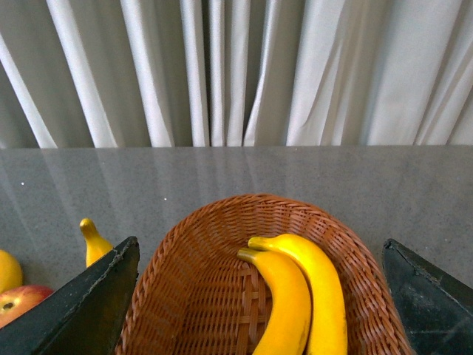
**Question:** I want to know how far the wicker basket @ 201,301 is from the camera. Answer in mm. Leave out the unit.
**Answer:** 333

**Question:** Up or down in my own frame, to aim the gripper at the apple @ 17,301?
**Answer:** down

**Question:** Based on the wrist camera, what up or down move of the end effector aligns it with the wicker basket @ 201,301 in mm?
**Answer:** 215 down

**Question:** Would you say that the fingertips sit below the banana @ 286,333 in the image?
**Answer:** no

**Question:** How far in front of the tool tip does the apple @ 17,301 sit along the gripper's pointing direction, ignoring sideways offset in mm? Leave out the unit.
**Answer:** 106

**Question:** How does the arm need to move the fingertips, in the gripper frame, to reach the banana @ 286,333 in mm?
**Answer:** 35 right, then 174 down, then 79 forward

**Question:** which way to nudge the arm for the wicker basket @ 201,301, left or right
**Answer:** left

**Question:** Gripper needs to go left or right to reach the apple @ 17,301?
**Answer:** left

